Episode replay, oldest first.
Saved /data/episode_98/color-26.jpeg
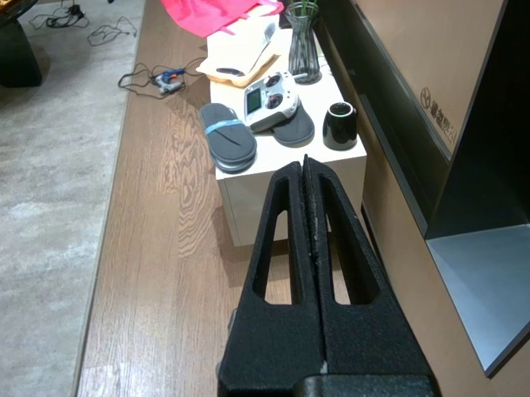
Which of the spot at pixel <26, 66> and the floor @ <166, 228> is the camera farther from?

spot at pixel <26, 66>

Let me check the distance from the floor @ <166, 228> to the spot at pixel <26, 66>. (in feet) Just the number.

4.2

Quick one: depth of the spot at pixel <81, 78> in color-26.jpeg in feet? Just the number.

6.9

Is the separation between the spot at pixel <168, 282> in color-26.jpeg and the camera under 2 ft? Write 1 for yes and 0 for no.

0

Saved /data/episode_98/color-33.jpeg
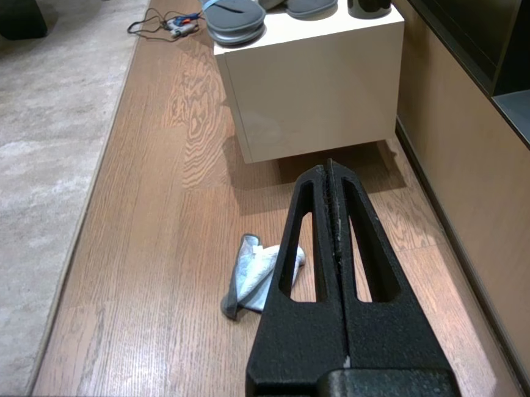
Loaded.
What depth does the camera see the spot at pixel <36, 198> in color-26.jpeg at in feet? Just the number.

5.2

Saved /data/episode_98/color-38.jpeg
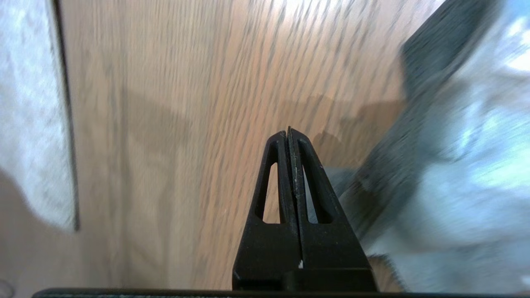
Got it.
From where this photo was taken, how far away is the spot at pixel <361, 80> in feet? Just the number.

0.6

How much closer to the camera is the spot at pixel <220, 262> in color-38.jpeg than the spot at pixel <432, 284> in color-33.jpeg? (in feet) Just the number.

1.6

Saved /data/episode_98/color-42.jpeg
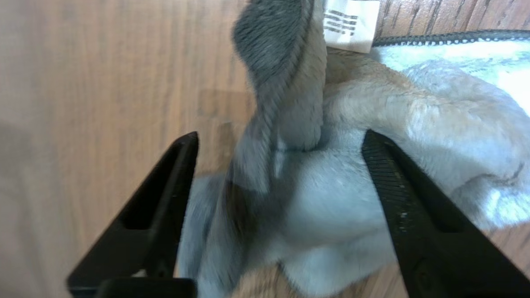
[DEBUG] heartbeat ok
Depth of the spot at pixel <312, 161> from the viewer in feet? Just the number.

0.4

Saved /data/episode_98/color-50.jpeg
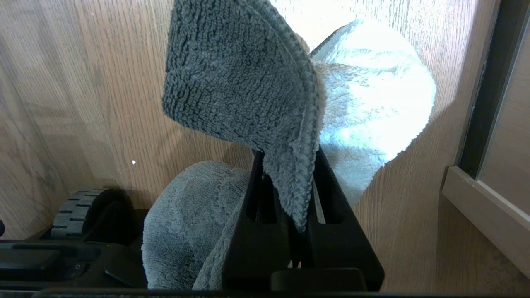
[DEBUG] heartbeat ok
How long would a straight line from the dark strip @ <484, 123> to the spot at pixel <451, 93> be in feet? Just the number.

0.2

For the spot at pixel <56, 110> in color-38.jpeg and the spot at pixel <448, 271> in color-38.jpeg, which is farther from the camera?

spot at pixel <56, 110> in color-38.jpeg

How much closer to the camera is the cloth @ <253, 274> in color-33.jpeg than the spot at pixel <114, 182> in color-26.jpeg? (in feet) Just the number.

2.5

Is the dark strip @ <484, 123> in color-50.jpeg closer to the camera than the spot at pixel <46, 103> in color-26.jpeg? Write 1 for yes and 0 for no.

1

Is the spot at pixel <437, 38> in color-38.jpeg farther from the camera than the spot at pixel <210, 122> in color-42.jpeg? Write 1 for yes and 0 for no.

0

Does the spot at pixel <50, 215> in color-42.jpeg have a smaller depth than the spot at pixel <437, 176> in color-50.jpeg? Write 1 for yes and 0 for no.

1

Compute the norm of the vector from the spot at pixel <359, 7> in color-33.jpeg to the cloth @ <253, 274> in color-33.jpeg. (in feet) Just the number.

1.9

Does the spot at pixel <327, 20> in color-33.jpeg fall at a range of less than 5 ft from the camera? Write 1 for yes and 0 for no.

1

